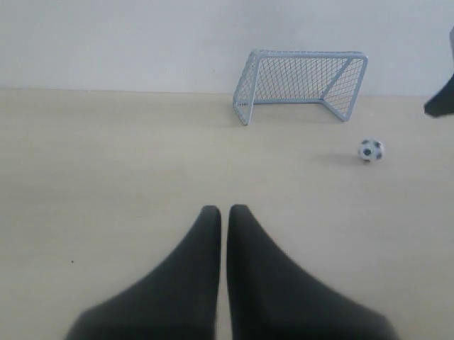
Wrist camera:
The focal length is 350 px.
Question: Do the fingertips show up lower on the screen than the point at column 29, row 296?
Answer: No

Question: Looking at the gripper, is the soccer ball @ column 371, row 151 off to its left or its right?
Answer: Right

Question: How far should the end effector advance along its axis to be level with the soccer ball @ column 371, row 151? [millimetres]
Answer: 380 mm

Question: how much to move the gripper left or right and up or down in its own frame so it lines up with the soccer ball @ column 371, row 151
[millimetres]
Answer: Right by 211 mm and down by 105 mm

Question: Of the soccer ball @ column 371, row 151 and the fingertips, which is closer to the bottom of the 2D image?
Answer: The fingertips

